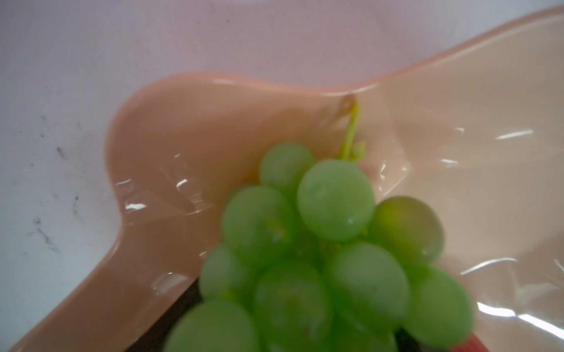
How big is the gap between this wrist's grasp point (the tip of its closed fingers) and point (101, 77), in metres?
0.13

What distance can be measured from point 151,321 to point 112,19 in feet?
0.48

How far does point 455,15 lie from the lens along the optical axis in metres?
0.09

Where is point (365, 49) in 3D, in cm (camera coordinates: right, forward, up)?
(3.9, 9.3, 5.4)

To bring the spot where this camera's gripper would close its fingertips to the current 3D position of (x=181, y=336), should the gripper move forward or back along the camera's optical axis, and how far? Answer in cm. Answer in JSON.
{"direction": "back", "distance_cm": 4.5}

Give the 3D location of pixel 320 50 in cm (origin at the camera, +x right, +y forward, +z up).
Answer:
(1.8, 9.4, 5.5)

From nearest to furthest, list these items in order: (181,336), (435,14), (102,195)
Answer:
(181,336), (435,14), (102,195)

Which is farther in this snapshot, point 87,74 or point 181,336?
point 87,74

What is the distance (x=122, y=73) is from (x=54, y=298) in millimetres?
140

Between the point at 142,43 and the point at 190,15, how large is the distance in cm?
2.8

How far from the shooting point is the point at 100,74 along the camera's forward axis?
100 millimetres

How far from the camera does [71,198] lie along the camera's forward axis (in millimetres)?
112

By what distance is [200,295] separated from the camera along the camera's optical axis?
0.08 meters

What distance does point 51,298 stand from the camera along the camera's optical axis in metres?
0.12

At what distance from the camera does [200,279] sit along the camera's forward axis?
6.6cm

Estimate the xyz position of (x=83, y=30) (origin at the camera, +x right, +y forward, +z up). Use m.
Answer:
(-0.098, 0.096, 0.065)

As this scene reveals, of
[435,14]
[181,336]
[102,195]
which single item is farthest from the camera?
[102,195]

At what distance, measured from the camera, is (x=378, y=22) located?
0.09 metres

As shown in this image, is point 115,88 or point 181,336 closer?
point 181,336

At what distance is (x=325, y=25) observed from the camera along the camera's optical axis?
0.09 metres

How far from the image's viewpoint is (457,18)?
0.293ft

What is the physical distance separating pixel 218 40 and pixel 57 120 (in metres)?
0.09

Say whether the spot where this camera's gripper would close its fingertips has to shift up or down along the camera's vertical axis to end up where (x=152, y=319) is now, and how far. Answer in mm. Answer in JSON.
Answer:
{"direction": "down", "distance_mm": 24}

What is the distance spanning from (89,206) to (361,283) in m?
0.15

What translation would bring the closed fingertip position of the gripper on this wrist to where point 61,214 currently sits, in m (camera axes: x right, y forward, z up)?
(-0.128, 0.020, 0.029)

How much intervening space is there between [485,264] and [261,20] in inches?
5.64

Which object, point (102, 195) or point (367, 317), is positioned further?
point (102, 195)
